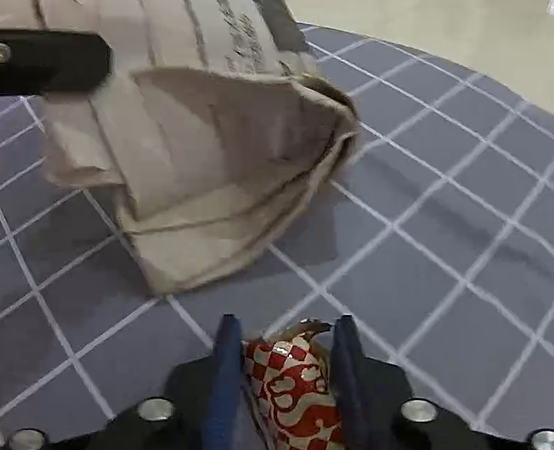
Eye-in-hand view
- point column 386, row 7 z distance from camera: 1.92 metres.
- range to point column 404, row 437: 0.08 metres.
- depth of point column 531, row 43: 1.73 metres.
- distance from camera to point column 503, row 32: 1.79 metres.
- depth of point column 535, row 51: 1.69 metres.
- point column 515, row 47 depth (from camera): 1.69 metres.
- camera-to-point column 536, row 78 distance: 1.52 metres.
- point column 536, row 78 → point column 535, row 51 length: 0.30 metres.
